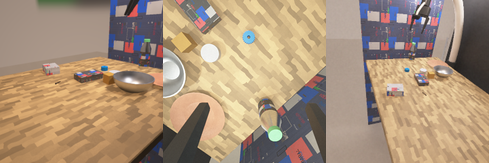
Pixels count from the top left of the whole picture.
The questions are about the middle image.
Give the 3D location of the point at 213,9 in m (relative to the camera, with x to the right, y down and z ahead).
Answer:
(-0.082, -0.192, 0.302)

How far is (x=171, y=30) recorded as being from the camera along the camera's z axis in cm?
34.7

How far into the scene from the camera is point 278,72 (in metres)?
0.361

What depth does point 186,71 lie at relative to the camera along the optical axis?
0.328 metres

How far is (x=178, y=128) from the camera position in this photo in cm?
40.8

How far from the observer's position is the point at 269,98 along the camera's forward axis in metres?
0.377

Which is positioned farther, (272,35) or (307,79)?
(307,79)

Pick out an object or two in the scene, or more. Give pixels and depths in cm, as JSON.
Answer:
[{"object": "cube", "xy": [184, 42], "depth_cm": 31.5}, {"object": "plate", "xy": [188, 107], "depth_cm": 40.0}, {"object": "bowl", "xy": [163, 72], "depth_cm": 37.4}, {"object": "box", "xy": [200, 14], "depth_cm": 30.6}, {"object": "gear", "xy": [248, 34], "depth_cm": 31.9}, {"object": "bottle", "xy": [270, 118], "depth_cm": 26.4}]

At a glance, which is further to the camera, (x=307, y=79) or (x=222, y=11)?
(x=307, y=79)

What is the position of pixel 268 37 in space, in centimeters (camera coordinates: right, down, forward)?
(7.5, -13.7, 33.7)

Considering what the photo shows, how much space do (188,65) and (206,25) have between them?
140 mm

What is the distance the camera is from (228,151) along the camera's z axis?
443 mm

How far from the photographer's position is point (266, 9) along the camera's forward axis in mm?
320

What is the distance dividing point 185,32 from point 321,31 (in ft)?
1.369

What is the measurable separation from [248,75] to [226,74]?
0.232 ft

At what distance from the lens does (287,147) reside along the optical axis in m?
0.380

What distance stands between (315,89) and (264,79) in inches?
10.90
